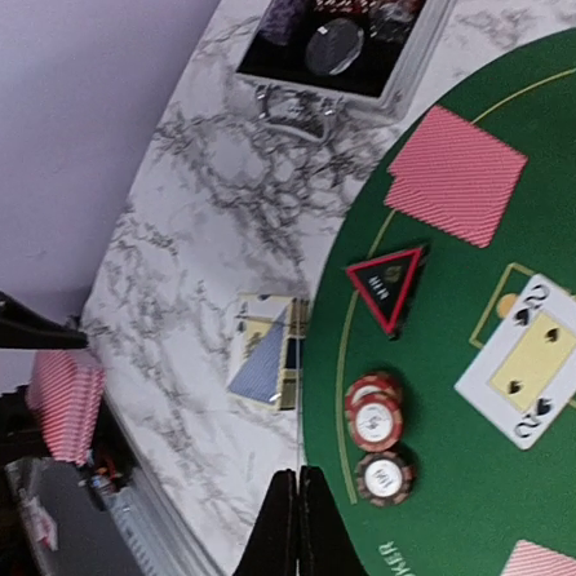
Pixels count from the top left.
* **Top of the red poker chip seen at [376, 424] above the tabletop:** 0.8 inches.
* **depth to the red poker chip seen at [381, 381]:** 11.3 inches.
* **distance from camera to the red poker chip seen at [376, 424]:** 10.9 inches.
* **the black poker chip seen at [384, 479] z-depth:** 10.6 inches.
